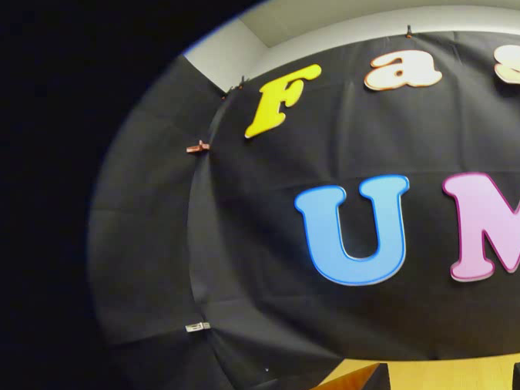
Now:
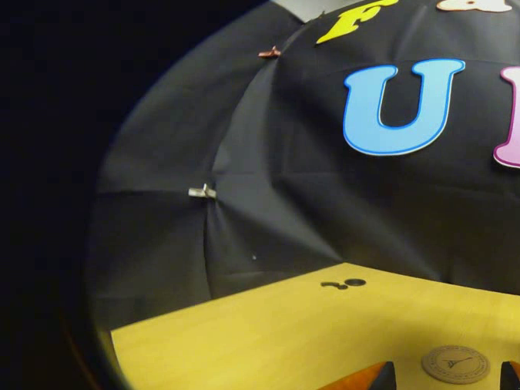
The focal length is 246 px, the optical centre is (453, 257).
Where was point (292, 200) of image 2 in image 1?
[282, 320]
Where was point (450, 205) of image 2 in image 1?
[423, 310]
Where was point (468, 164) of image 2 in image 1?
[431, 283]
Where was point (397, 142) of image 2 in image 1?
[367, 272]
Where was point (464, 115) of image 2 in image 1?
[417, 233]
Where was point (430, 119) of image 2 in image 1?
[390, 248]
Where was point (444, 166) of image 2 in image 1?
[411, 283]
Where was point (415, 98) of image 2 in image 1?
[371, 225]
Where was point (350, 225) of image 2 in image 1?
[342, 333]
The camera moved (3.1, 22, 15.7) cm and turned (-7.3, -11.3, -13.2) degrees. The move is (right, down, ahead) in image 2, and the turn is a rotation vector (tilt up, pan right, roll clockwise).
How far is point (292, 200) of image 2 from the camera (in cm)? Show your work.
In image 1: (282, 320)
Lens distortion: too large to triangulate
Depth: about 61.2 cm
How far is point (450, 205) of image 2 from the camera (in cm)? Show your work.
In image 1: (423, 310)
Lens distortion: too large to triangulate
Depth: about 57.6 cm
